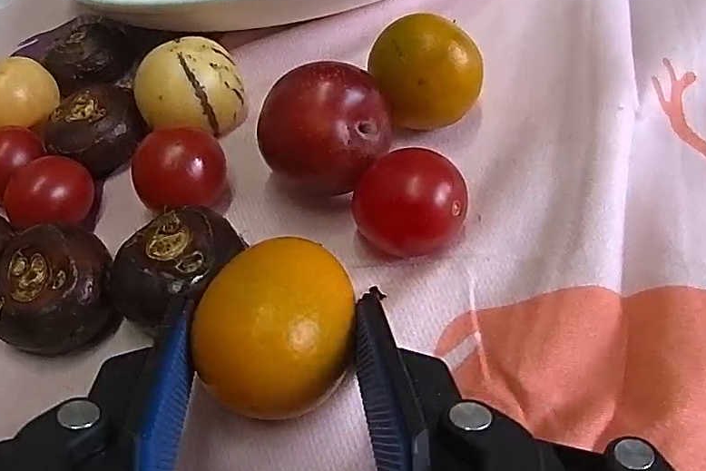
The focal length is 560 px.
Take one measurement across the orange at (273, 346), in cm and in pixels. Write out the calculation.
Actual size ≈ 4.0 cm
Opposite edges: (273, 238), (273, 420)
Size in the image = 420 - 238 = 182 px
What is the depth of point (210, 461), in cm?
11.9
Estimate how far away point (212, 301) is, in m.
0.115
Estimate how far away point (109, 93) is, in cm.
20.8
